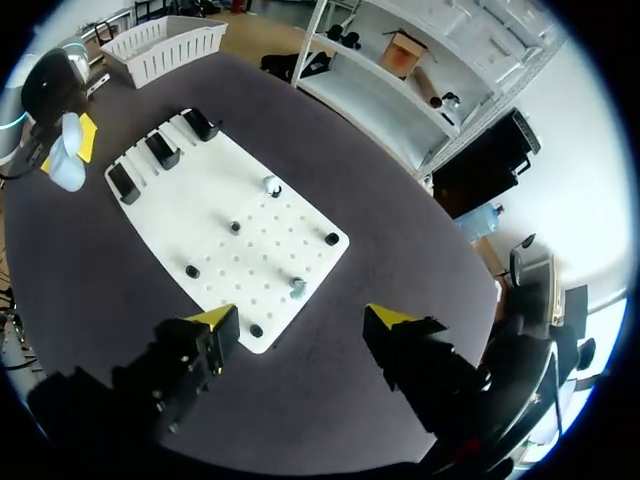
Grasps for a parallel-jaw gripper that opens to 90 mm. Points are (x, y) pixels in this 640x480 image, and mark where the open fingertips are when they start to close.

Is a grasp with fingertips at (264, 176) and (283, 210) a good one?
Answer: Yes

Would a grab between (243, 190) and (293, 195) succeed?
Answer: No

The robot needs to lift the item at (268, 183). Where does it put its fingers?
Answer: [[253, 176], [282, 214]]

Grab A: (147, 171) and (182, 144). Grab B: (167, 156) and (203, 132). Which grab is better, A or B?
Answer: A

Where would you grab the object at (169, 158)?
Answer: [[151, 168], [178, 146]]

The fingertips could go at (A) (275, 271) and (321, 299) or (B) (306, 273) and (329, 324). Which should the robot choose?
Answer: A

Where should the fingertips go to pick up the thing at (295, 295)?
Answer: [[294, 318], [299, 259]]

